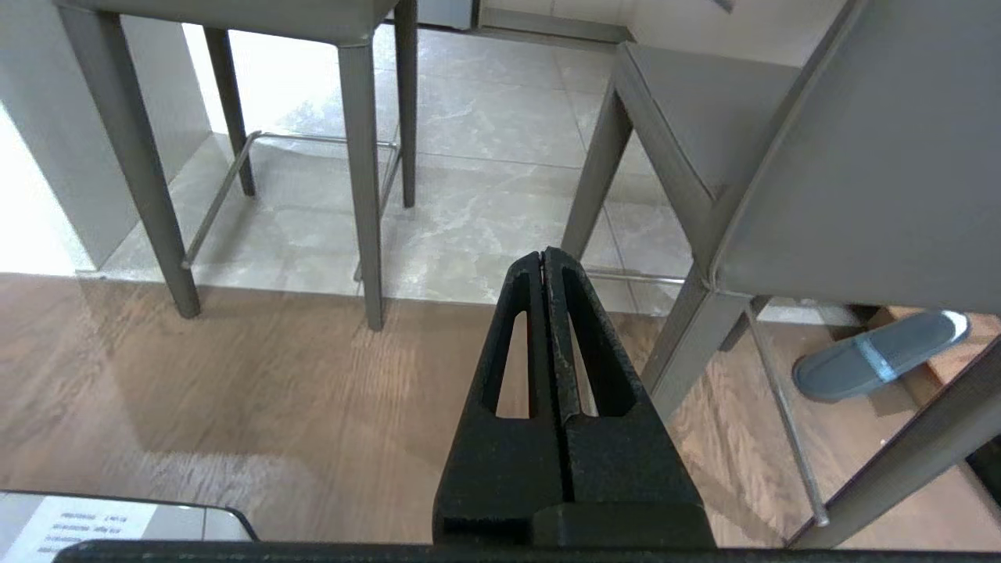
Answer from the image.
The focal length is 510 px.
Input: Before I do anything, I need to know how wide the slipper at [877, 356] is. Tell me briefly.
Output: Looks like 10.4 centimeters.
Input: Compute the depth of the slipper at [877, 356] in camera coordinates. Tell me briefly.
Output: Maybe 96.3 centimeters.
